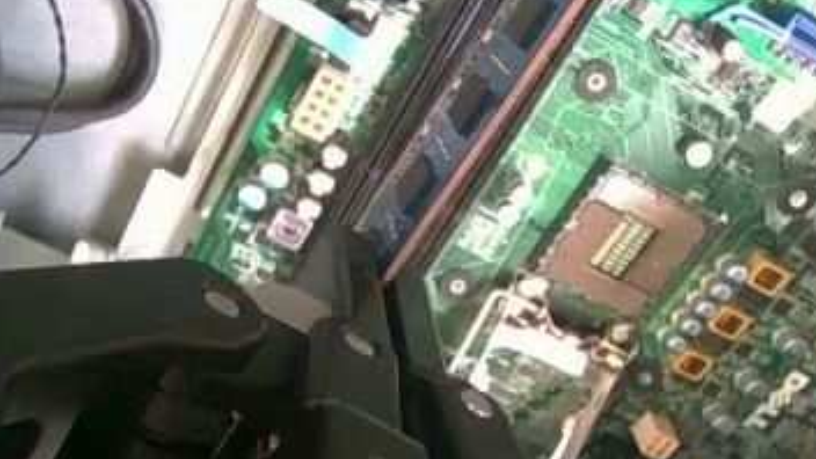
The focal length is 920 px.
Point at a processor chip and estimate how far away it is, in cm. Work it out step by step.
Position in the image: (627, 242)
Opposite edges: (591, 299), (662, 192)
Size in pixels = √((662 − 591)² + (299 − 192)²) = 128 px
Real size ≈ 4.0 cm
Distance from the camera = focal length × real size / size in pixels = 920 × 4.0 / 128 = 28.8 cm
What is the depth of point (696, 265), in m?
0.29
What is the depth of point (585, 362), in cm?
30.4
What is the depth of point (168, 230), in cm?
29.6
